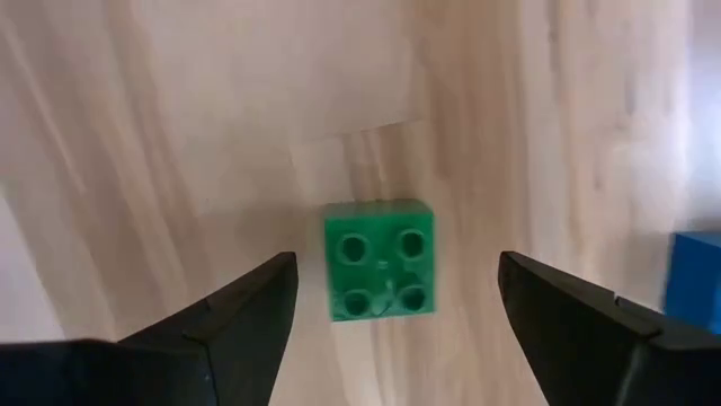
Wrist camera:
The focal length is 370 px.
Distance, please: fingertips to the small blue block seen at 692,302.
A. 10.7cm
B. 1.8cm
C. 3.3cm
D. 5.9cm
A.

What two moves in the plane at right angles to the fingers would put the TCP in line with the small square green block seen at 379,231?
Left: 0.7cm, then up: 0.9cm

